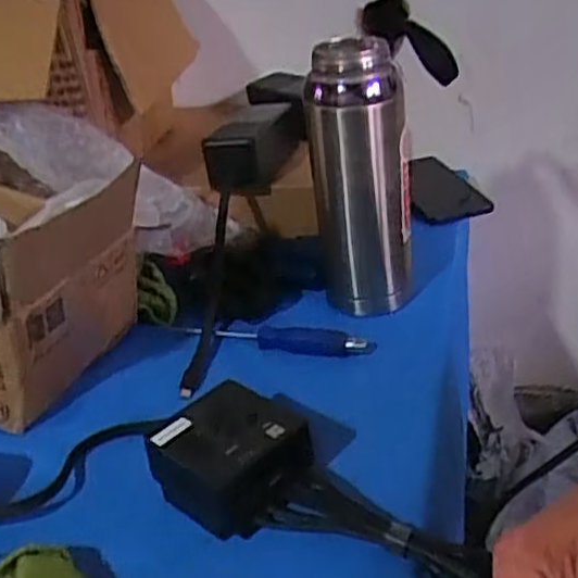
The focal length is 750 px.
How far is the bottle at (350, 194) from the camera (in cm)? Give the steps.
Edge pixels: (347, 35), (373, 315)
Real size ≈ 23.4 cm
Size in the image = sqrt((373 - 347)^2 + (315 - 35)^2) = 281 px
Distance = focal length * real size / size in the image = 750 * 23.4 / 281 = 62.5 cm
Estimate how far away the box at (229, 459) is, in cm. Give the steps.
Edge pixels: (274, 401), (180, 511)
Real size ≈ 9.1 cm
Size in the image = sqrt((274 - 180)^2 + (511 - 401)^2) = 145 px
Distance = focal length * real size / size in the image = 750 * 9.1 / 145 = 47.1 cm
